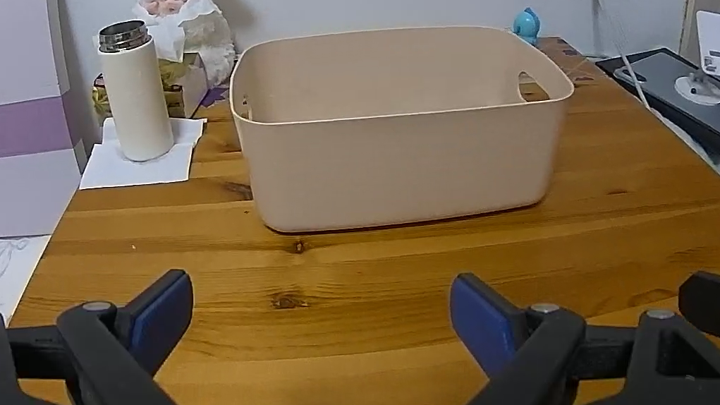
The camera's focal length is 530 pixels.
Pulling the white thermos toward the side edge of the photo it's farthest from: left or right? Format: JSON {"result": "right"}
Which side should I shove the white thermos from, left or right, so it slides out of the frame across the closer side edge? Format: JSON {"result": "right"}
